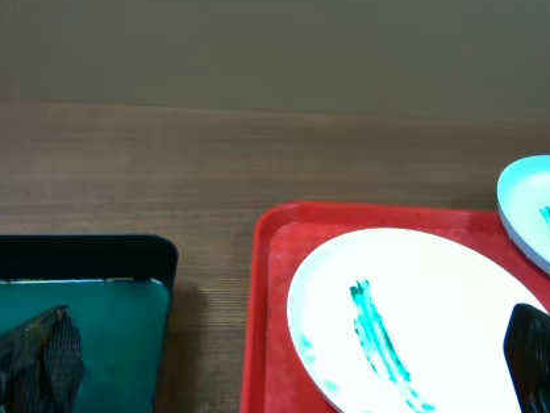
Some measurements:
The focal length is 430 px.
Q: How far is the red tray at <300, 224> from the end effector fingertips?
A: 30.6cm away.
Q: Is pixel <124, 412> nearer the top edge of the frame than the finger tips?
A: No.
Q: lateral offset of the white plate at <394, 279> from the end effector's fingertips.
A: 8.1cm to the right.
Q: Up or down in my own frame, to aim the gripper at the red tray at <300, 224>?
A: Move down.
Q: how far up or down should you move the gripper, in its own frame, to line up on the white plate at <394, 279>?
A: You'd move 15.3cm down.
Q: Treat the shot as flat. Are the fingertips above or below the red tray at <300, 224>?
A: The fingertips appear below the red tray at <300, 224> in the shot.
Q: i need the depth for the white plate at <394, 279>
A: Close to 34.4cm.
